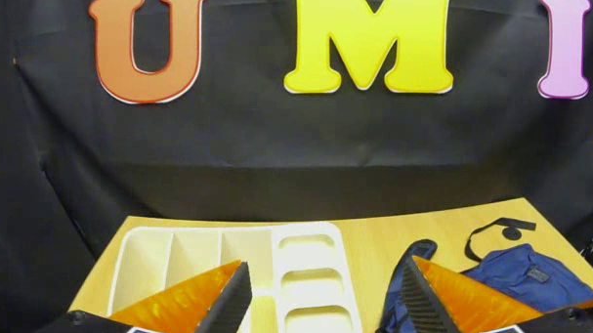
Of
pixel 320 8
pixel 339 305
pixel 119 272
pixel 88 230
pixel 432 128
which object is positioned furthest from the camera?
pixel 88 230

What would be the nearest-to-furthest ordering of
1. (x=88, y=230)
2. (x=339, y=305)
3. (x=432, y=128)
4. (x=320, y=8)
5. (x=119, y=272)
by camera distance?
1. (x=339, y=305)
2. (x=119, y=272)
3. (x=320, y=8)
4. (x=432, y=128)
5. (x=88, y=230)

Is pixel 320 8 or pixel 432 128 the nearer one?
pixel 320 8

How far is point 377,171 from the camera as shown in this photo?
0.65 meters

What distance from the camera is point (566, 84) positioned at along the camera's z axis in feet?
1.52

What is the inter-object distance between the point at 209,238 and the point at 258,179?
0.840 feet

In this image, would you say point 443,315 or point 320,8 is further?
point 320,8

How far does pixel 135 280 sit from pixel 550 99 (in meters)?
0.93

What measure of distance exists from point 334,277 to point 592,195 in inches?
31.76

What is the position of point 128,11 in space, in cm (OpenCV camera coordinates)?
(-35.8, -34.1, 48.8)

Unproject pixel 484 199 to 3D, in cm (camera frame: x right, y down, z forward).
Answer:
(48.3, 11.1, 69.7)

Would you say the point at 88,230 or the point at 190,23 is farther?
the point at 88,230

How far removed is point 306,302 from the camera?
35.3 cm

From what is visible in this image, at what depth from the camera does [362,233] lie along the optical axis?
0.68 metres

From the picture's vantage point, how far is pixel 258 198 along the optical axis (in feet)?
2.34

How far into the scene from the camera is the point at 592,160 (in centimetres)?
54.6

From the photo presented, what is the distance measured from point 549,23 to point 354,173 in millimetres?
581

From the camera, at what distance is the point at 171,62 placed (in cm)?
55.1

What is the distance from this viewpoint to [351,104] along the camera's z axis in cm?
59.0

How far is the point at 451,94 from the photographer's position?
55.3cm

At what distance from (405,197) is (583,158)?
0.52 meters

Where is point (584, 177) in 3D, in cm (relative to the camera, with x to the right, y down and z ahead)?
(77.9, 6.3, 57.3)

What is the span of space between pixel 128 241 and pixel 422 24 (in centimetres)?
68.0
